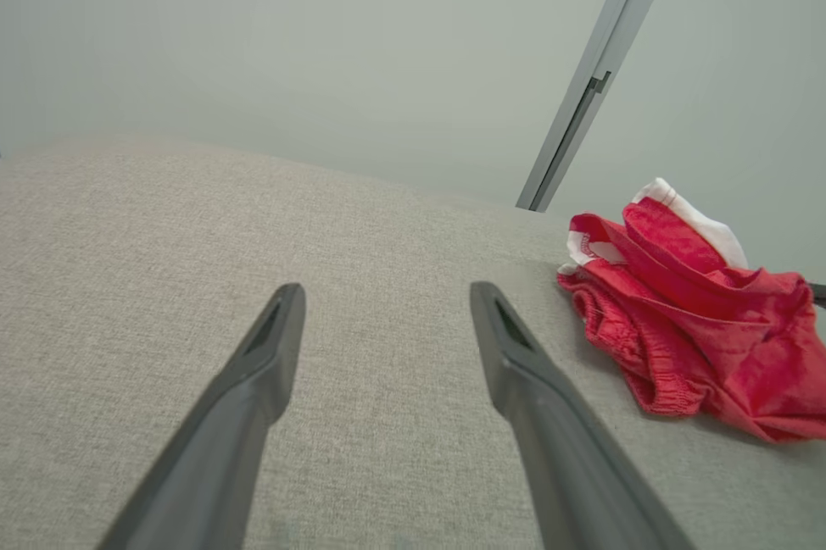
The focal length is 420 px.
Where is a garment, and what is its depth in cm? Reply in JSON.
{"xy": [703, 339], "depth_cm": 22.9}
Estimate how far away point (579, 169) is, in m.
0.751
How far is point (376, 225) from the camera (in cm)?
35.3
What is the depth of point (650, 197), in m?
0.272
